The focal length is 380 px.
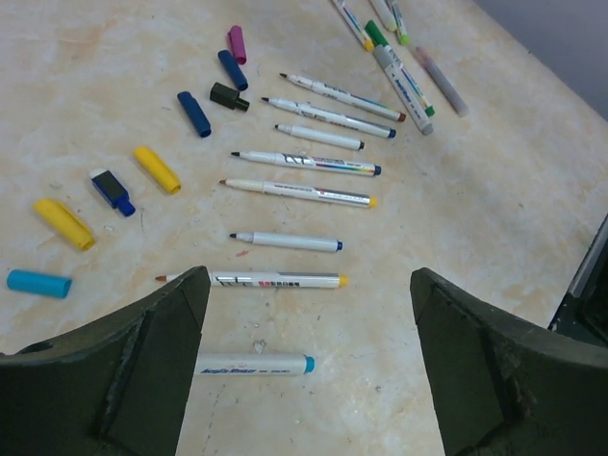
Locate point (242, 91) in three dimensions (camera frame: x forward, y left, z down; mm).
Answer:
(347, 56, -126)

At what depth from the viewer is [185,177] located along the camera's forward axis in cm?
29.1

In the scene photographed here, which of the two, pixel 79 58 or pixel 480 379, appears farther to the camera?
pixel 79 58

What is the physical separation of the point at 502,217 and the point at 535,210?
0.053 m

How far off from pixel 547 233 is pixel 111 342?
0.434m

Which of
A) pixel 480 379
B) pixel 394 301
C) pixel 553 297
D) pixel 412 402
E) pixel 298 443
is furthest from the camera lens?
pixel 553 297

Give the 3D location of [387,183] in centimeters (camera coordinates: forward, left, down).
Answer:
(35.2, -7.8, -4.2)

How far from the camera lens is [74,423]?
0.218 ft

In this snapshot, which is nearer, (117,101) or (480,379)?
(480,379)

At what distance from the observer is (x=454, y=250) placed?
34.2cm

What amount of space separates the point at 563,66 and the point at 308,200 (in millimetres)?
527

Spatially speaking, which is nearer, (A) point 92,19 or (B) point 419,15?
(A) point 92,19

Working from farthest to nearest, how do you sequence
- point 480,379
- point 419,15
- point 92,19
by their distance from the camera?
point 419,15 > point 92,19 > point 480,379

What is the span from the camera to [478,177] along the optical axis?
397 mm

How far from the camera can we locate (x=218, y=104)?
0.332 meters

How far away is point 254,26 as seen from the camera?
39.2 centimetres

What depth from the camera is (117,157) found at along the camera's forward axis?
11.05 inches

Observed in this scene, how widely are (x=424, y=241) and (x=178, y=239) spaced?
20.9cm

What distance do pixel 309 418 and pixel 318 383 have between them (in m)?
0.023

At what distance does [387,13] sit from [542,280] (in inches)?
14.10

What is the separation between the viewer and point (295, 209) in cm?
30.8

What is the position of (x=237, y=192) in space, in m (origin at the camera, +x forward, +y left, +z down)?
(0.298, 0.053, -0.028)

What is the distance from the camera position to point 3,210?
241 millimetres
